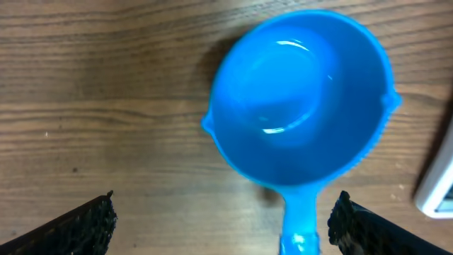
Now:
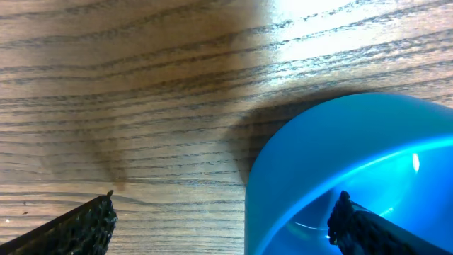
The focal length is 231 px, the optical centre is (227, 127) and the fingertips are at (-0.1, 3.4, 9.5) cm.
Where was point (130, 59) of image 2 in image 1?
[140, 7]
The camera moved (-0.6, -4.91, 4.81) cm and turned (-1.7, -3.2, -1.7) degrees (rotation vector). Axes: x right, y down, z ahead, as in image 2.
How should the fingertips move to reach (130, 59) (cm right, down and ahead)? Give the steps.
Match in image 1: (140, 7)
Lens distortion: small
Corrected for the turn = (140, 7) rotated by (1.7, 3.2, 1.7) degrees = (157, -2)
Disparity in y = -2 - 59 = -61 px
Pixels from centre = -2 - 127 = -129 px
Depth = (focal length · move down - pixels from centre · move ahead) / disparity = (231 · (-4.91) - (-129) · 4.81) / (-61) = (-1134.21 - (-620.49)) / (-61) = -513.72 / (-61) = 8.4 cm
Right of the camera = (x - centre x) · depth / focal length = (130 - 227) · 8.4 / 231 = -3.5 cm
Down from the camera = (y - centre y) · depth / focal length = (59 - 127) · 8.4 / 231 = -2.5 cm
From the fingertips = (right, down, depth) - fingertips = (-3.5, -2.5, 8.4) - (-0.1, 3.4, 9.5) = (-3.4, -5.9, -1.1) cm
Would the fingertips close on that exact spot? no
